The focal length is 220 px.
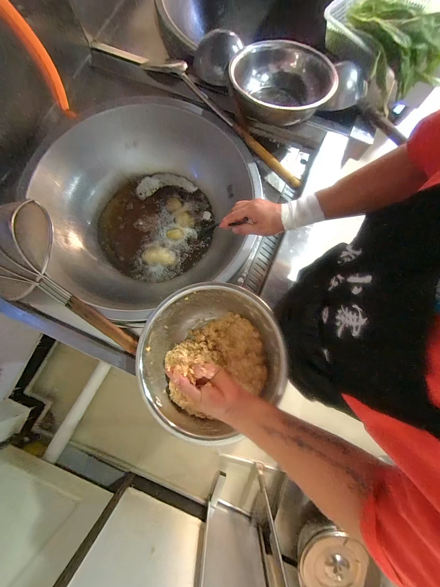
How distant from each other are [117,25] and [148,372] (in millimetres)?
1450

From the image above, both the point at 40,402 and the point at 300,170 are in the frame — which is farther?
the point at 40,402

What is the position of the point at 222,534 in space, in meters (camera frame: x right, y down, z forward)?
(0.013, 1.236, 1.144)

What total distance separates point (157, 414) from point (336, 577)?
46.58 inches

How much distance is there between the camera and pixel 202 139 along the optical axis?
2.578 feet

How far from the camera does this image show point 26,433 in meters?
1.173

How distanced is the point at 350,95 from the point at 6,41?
108.8cm

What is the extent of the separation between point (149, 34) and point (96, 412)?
194.2 centimetres

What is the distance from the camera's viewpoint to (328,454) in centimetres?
31.7

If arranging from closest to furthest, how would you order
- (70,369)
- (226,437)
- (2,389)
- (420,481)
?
(420,481) < (226,437) < (2,389) < (70,369)

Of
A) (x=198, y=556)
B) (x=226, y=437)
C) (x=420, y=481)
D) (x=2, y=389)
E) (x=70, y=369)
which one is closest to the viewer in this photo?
(x=420, y=481)

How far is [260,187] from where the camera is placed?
76.8 cm

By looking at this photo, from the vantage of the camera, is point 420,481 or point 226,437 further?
point 226,437

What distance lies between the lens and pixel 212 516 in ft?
3.853

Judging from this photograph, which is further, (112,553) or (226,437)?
(112,553)

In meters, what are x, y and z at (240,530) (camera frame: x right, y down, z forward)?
(0.107, 1.260, 1.186)

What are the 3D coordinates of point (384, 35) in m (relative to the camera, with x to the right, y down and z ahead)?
(0.497, -0.780, 0.674)

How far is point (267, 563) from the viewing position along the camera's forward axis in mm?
1070

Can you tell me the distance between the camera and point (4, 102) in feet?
2.609

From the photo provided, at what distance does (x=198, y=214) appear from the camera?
2.936ft

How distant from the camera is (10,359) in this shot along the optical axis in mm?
1234

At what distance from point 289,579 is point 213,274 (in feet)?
4.725

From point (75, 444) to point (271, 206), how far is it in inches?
61.63
